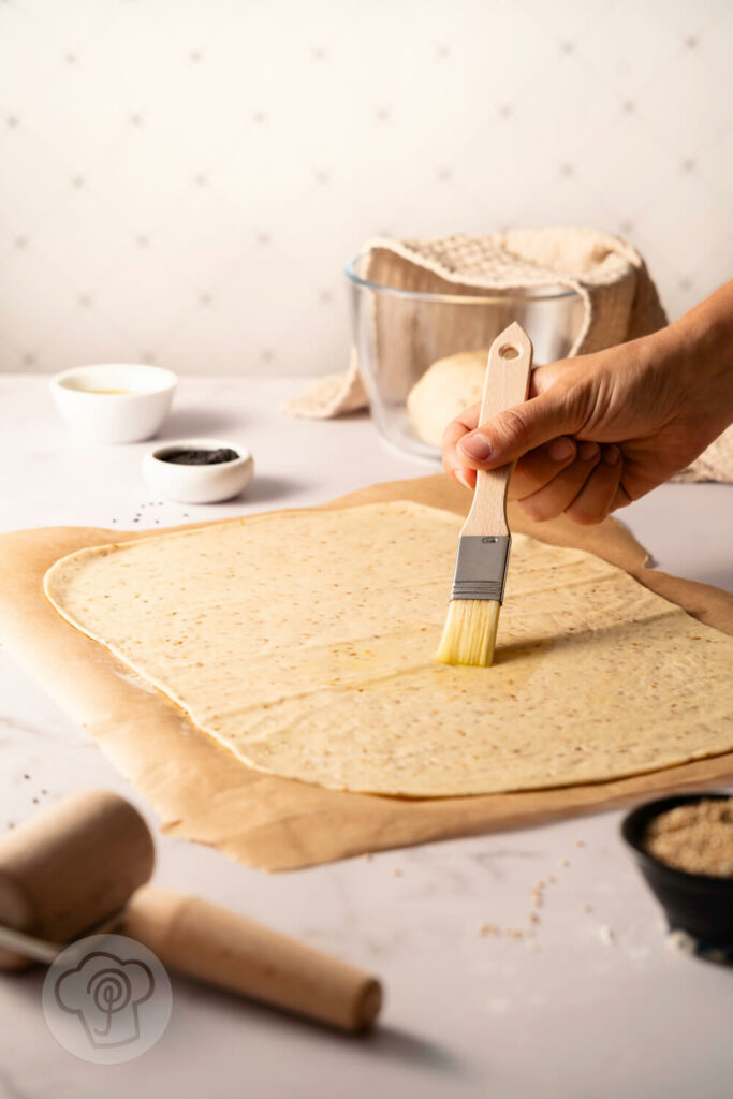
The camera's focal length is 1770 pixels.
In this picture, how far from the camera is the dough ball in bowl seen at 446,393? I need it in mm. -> Looks like 1365 mm.
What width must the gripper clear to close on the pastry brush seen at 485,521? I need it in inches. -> About 1.0 in.
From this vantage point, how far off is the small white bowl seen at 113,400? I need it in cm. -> Estimated at 139.2 cm.
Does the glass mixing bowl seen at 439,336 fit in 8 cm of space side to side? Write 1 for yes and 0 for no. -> 0
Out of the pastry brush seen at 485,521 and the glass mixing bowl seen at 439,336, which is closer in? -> The pastry brush is nearer.
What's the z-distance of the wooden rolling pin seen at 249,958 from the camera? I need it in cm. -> The camera is 81.5 cm from the wooden rolling pin seen at 249,958.
